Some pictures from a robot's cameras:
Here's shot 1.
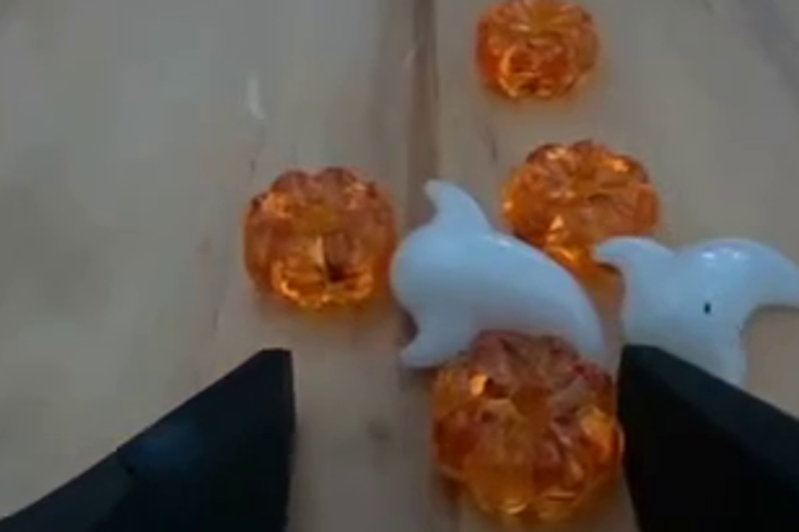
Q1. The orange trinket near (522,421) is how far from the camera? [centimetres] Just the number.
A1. 10.0

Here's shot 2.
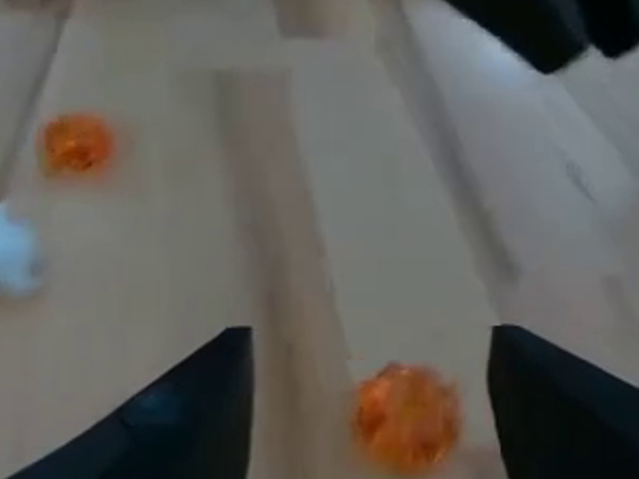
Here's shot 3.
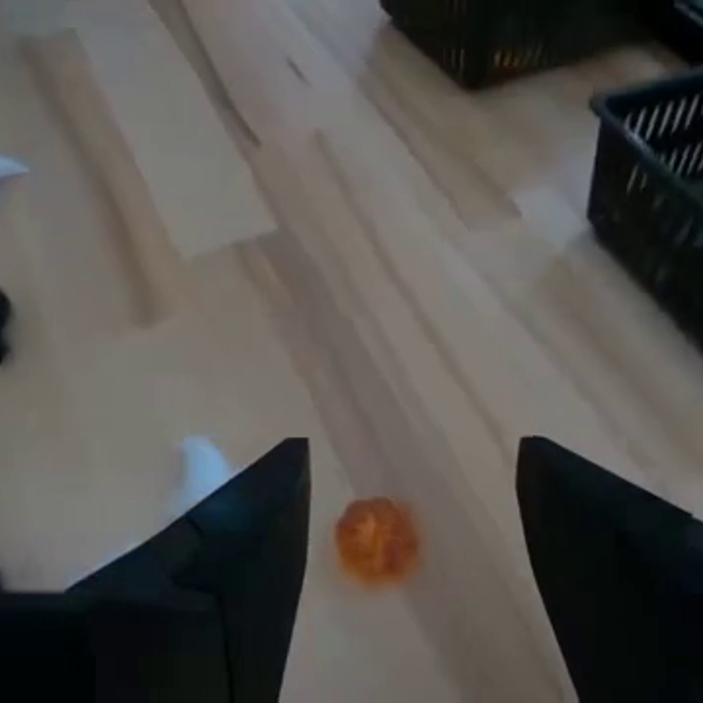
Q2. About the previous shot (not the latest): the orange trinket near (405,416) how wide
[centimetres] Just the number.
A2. 2.4

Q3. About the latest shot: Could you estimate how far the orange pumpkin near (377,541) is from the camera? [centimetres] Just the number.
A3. 17.9

